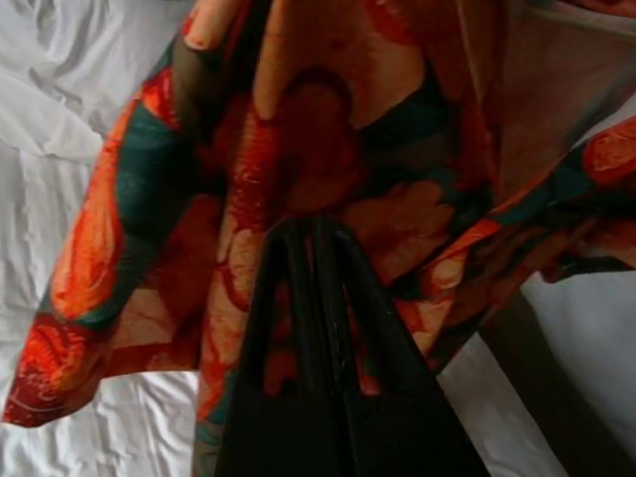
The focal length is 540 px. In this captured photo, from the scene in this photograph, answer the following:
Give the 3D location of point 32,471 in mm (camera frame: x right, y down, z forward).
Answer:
(-342, 279, 583)

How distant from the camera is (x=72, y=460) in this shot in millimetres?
605

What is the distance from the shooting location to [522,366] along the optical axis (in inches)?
58.11

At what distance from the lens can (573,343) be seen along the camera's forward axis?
1.348 metres

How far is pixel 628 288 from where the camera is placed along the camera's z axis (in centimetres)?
121.4

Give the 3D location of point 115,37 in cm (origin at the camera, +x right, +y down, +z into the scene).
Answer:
(-35.0, -34.5, 87.9)

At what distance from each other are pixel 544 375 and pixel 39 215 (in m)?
1.257

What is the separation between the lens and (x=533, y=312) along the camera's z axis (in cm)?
143.7

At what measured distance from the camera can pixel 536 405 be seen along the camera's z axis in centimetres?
143.9

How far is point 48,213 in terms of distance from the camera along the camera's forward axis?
85.4 centimetres

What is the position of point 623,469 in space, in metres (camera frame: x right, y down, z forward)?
(0.686, 0.526, 1.254)

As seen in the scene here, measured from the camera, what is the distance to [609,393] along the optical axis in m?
1.268

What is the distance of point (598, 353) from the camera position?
1.288 meters
